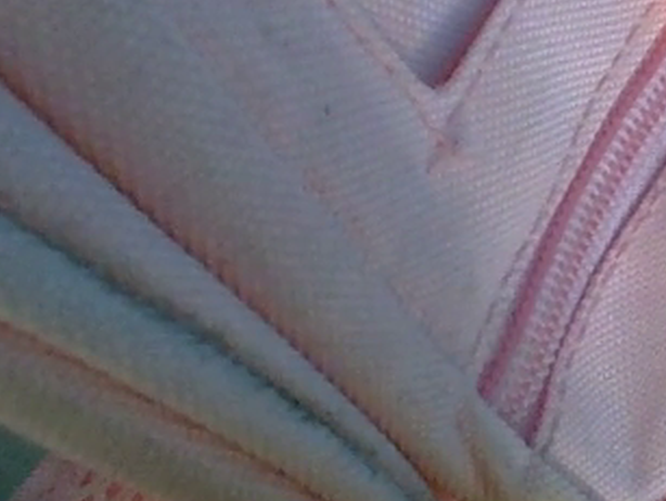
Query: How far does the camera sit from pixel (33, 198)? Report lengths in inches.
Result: That's 2.4 in.
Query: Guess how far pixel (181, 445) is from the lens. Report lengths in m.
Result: Pixel (181, 445) sits about 0.069 m away.
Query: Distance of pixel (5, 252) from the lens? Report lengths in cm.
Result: It's 6.1 cm away.
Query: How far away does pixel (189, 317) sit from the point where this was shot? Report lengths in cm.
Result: About 6.7 cm from the camera.
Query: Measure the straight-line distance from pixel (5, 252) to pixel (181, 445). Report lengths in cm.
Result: Estimated: 2.1 cm.
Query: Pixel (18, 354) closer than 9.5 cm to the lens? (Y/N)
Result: Y.
